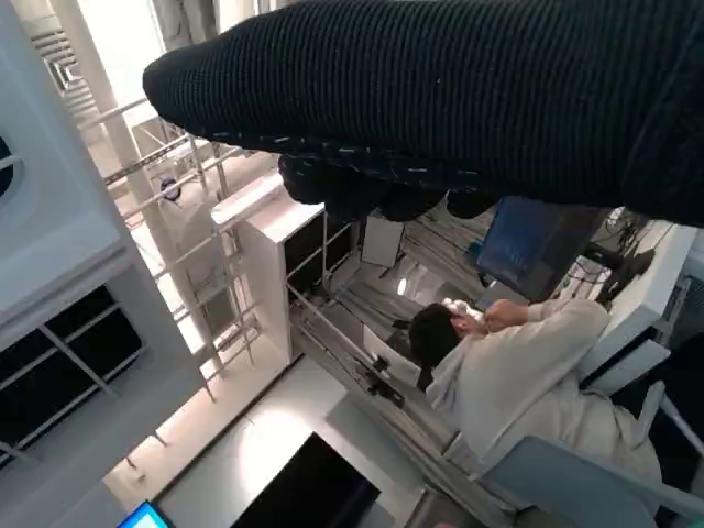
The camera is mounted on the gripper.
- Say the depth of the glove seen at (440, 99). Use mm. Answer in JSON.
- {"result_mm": 62}
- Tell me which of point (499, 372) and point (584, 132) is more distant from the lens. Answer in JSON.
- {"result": "point (499, 372)"}
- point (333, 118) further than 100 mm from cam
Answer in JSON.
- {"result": false}
